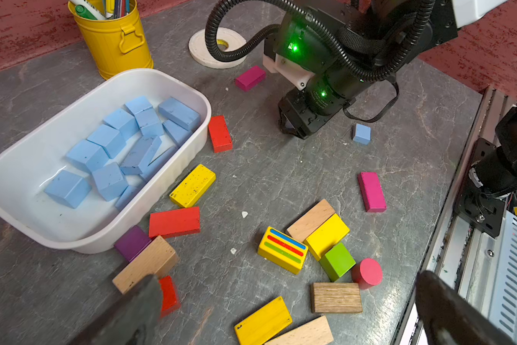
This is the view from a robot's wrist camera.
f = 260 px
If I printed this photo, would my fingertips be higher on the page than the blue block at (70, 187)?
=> no
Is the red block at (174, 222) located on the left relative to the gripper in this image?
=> yes
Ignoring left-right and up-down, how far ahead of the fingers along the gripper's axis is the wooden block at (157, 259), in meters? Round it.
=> ~0.14 meters
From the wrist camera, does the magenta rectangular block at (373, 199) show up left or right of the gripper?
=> right
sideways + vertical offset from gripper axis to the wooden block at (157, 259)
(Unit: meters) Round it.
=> left 0.15 meters / down 0.16 meters
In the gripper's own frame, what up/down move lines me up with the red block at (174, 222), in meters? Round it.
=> down 0.15 meters
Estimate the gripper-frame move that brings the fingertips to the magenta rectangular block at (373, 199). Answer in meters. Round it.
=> right 0.13 meters / down 0.17 meters / forward 0.25 meters
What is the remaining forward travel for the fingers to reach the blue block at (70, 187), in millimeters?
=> ~197 millimeters
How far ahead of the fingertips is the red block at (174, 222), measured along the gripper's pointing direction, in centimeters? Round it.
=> ~19 centimeters
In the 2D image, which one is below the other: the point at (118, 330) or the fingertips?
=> the point at (118, 330)
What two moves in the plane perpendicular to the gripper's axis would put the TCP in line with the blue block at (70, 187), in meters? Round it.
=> left 0.27 meters / down 0.11 meters
